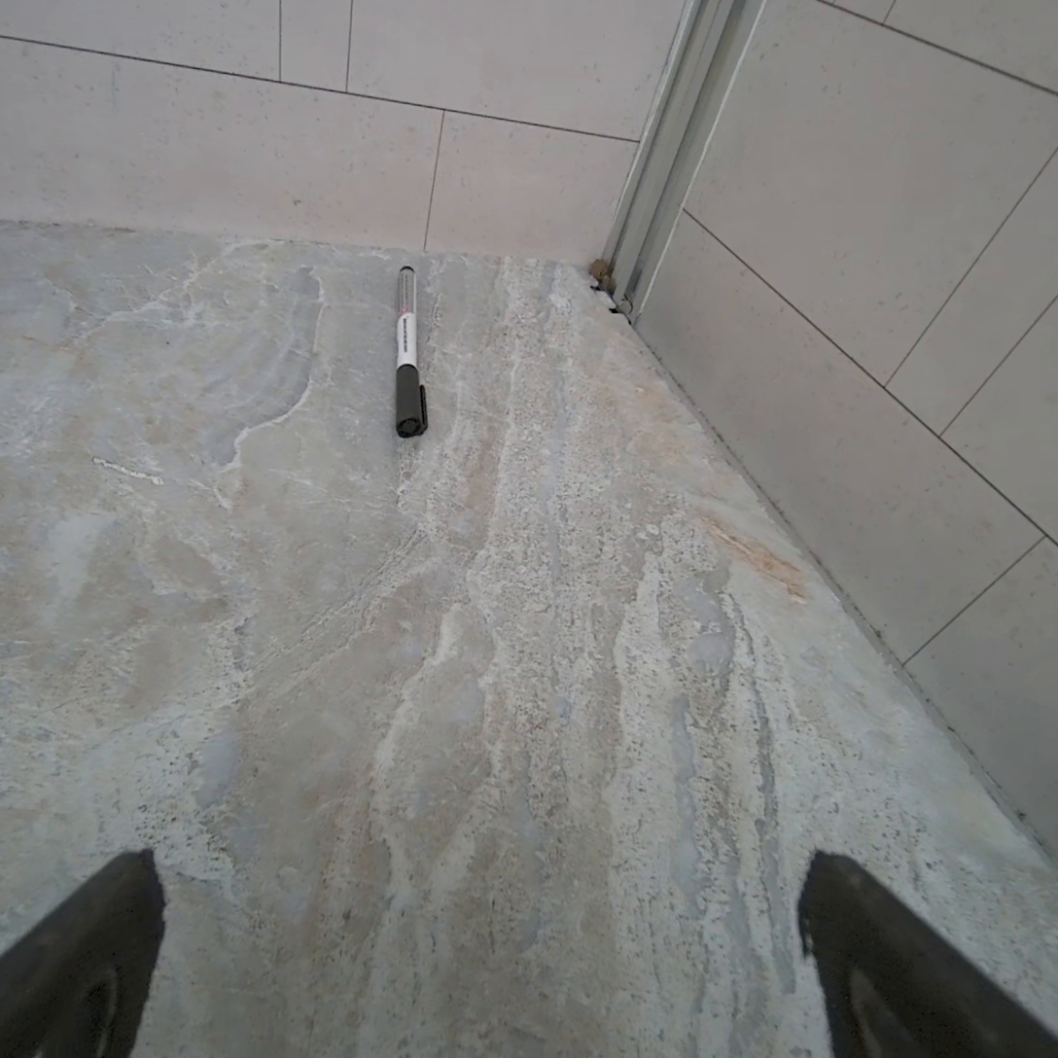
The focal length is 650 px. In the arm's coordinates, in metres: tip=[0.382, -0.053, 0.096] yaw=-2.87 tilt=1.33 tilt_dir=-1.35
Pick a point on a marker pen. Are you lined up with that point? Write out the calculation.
Marker pen: at (408, 395)
Where the gripper would land if it went straight down: (423, 1022)
Offset right in the image ≈ -0.026 m
Offset up in the image ≈ 0.213 m
Image right, in the arm's axes = (cos(yaw), sin(yaw)) = (cos(-2.87), sin(-2.87)) = (-0.963, -0.268)
Image up, in the arm's axes = (-sin(yaw), cos(yaw)) = (0.268, -0.963)
Move = offset right * image right + offset up * image up = -0.026 * (-0.963, -0.268) + 0.213 * (0.268, -0.963) = (0.082, -0.198) m
Goal = tip + move = (0.382, -0.053) + (0.082, -0.198) = (0.464, -0.251) m
Length of the move = sqrt(0.082^2 + (-0.198)^2) = 0.214 m
Lined up (within 0.02 m)? 0.214 >= 0.02, so no
